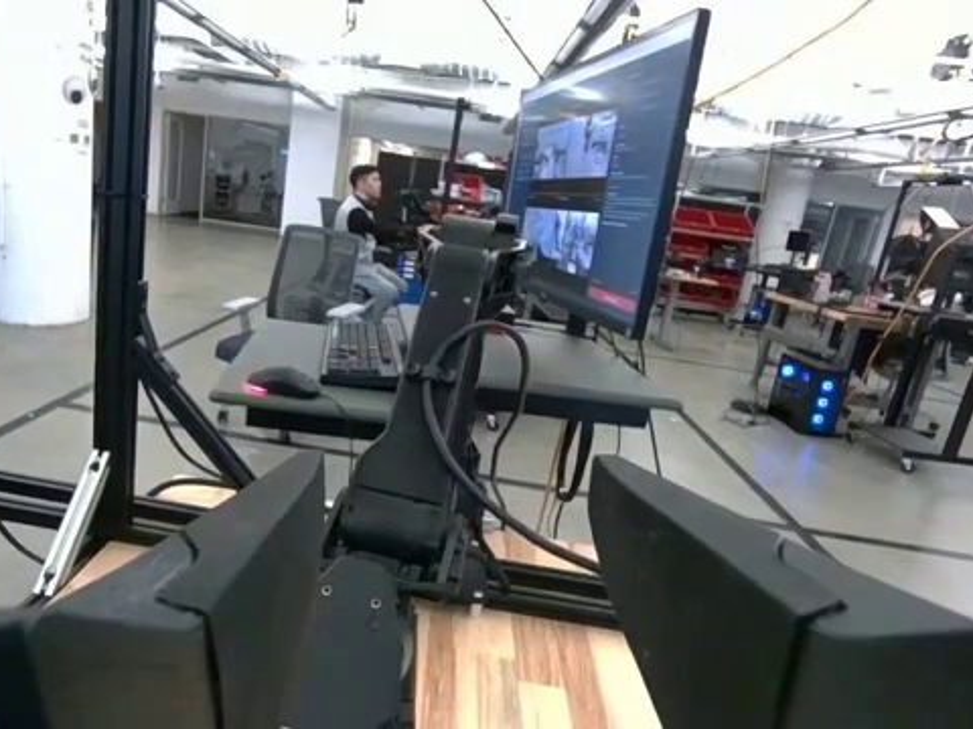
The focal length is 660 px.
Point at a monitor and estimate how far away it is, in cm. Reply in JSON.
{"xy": [607, 112], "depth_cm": 102.0}
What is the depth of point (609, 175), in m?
1.006
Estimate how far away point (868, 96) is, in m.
4.949
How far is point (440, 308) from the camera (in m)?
0.453
